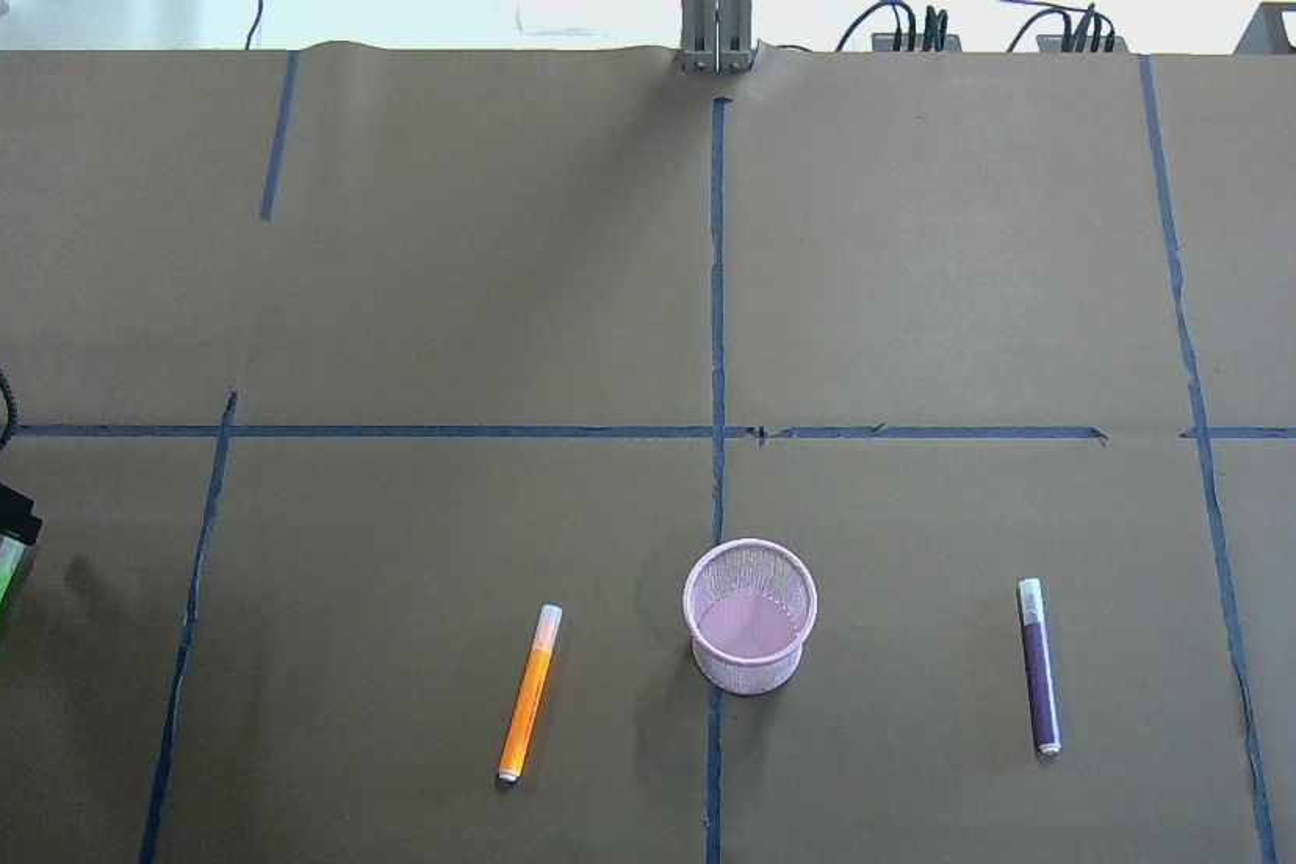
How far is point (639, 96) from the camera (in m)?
1.022
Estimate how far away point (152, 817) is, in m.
0.788
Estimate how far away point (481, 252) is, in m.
0.960
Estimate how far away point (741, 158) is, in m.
0.993
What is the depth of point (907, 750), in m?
0.807
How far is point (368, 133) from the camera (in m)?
1.005
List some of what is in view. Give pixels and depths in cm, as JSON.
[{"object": "aluminium frame post", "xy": [717, 35], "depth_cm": 98.8}]
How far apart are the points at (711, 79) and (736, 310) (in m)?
0.250
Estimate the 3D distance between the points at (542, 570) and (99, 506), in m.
0.357
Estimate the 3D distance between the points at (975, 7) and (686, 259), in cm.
52.2
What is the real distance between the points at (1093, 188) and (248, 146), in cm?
76.7
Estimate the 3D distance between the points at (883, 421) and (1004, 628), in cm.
19.7
